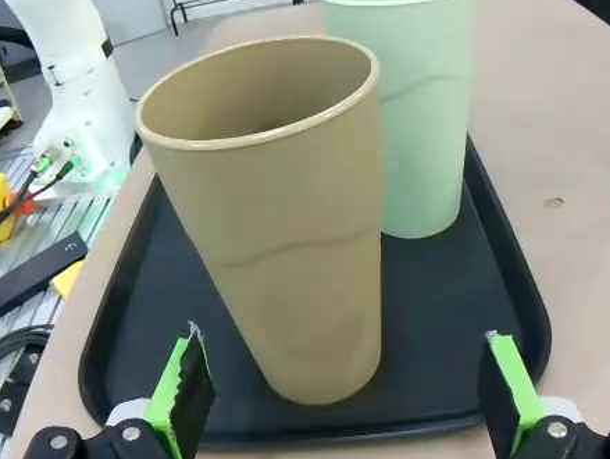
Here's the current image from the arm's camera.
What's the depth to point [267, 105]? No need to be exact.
Approximately 0.21 m
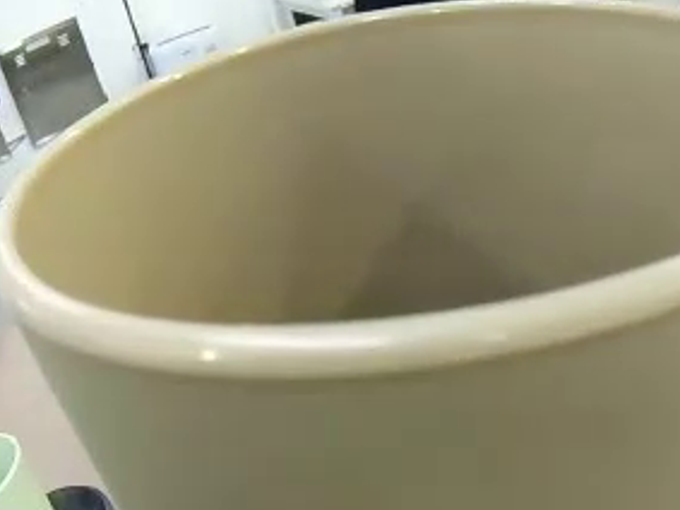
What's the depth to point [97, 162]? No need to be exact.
Approximately 0.10 m
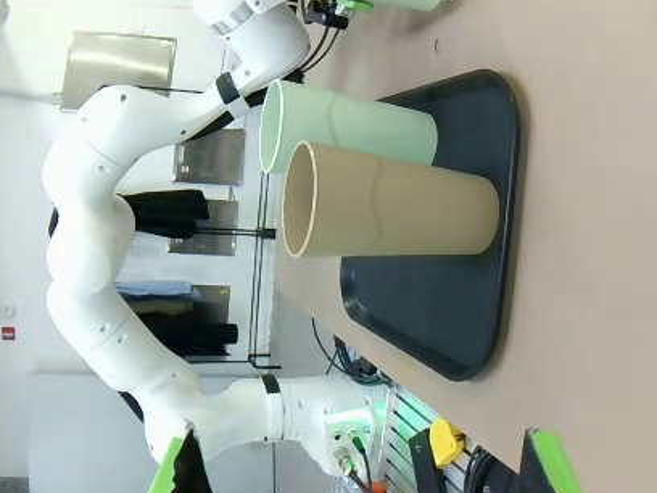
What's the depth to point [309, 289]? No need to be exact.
Approximately 0.90 m
